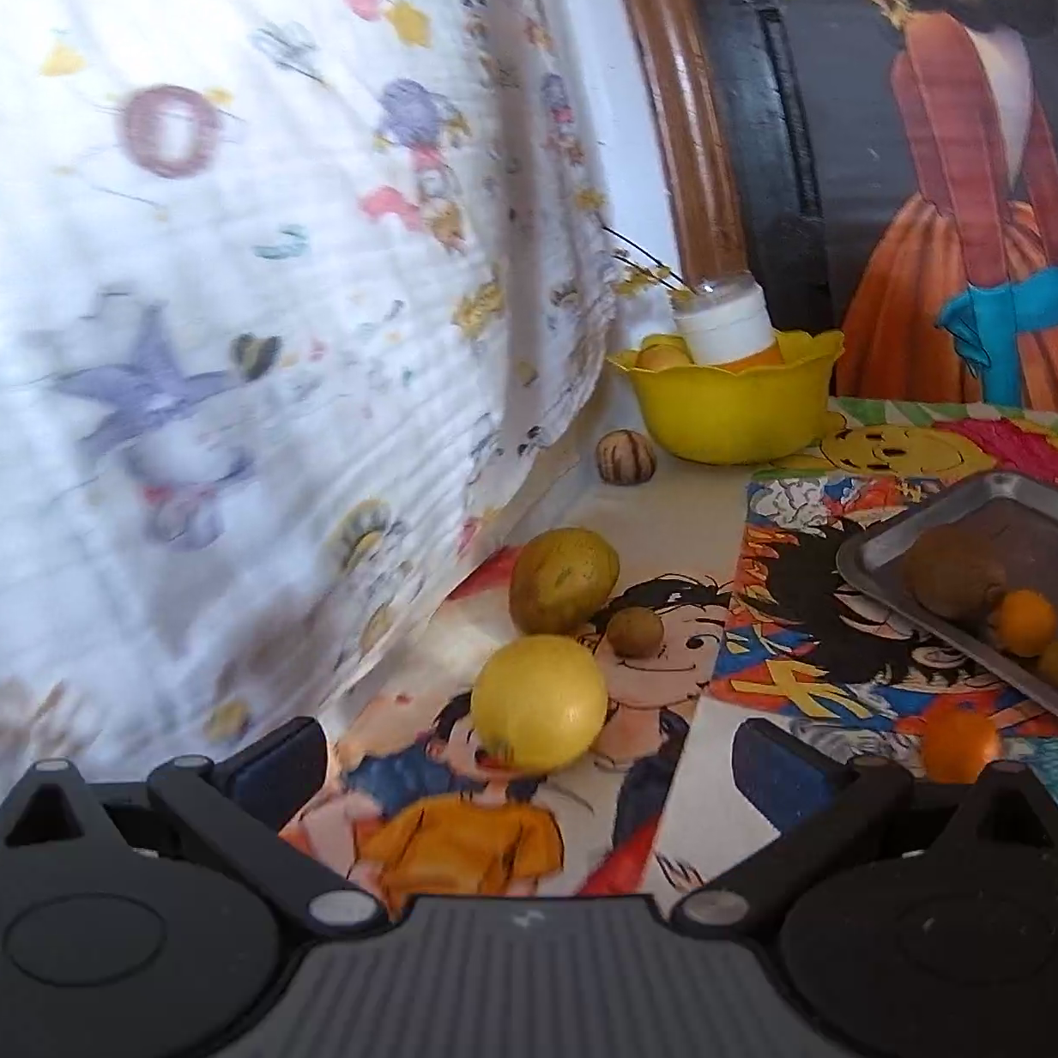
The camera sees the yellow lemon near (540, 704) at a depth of 240 millimeters.
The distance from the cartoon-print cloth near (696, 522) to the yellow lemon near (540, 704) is 258 millimeters.
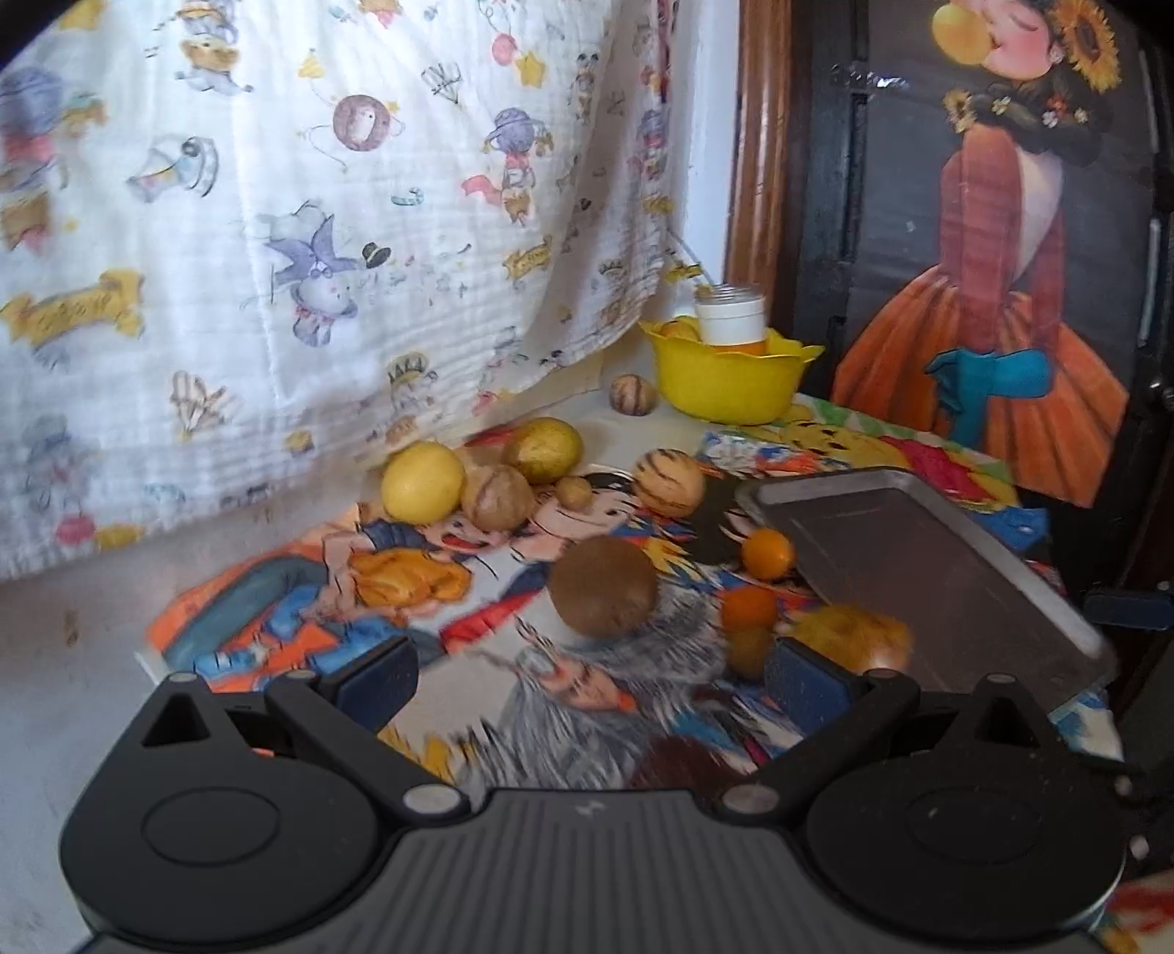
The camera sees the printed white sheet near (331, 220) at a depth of 221 millimeters.
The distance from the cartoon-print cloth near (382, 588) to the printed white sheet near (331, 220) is 206 millimeters.
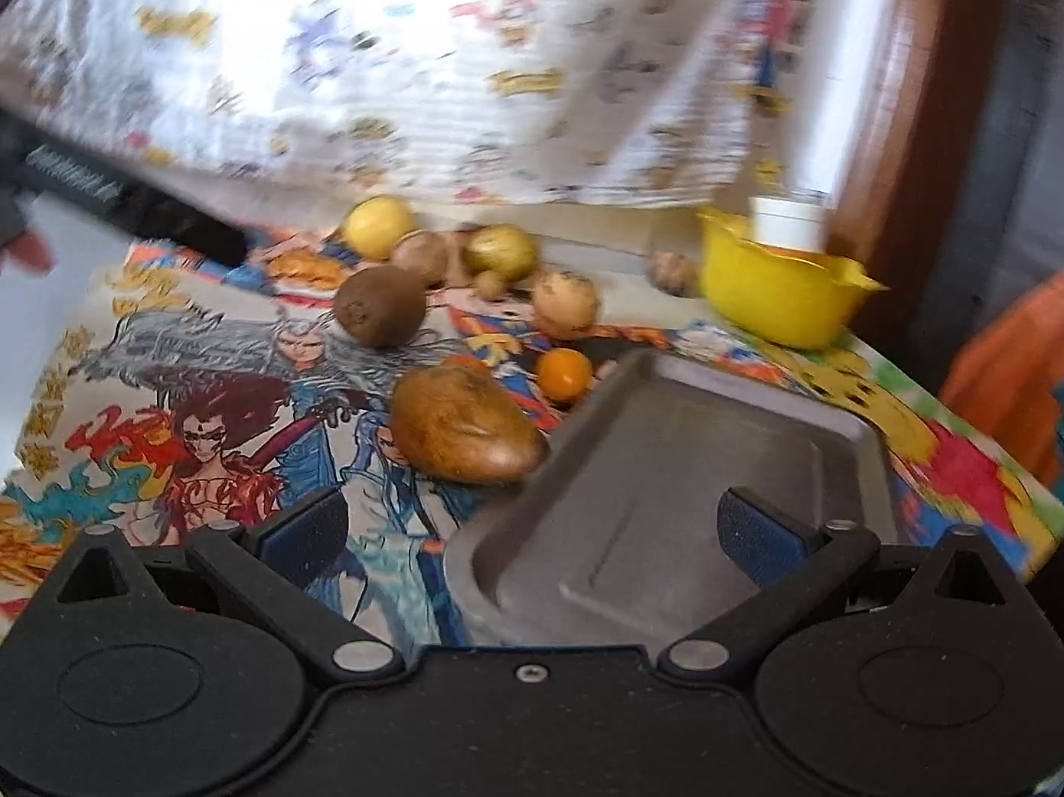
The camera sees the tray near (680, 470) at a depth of 309 millimeters.
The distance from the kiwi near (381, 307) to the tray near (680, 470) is 195 millimeters.
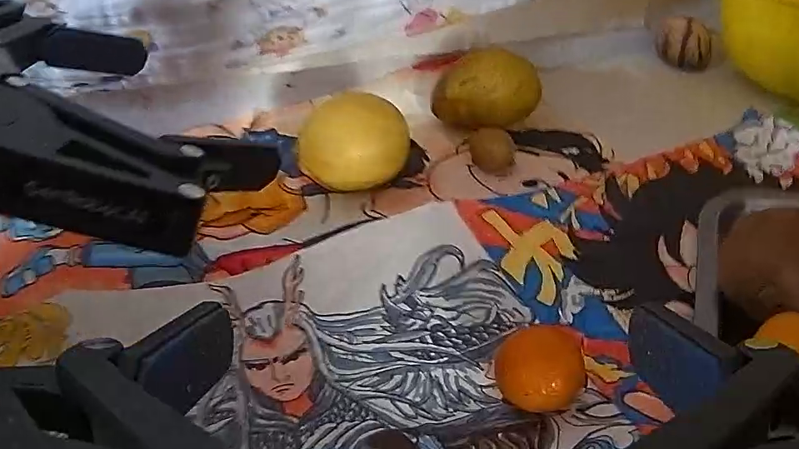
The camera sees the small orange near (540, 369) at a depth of 210 millimeters.
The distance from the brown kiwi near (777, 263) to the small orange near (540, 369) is 115 millimeters.
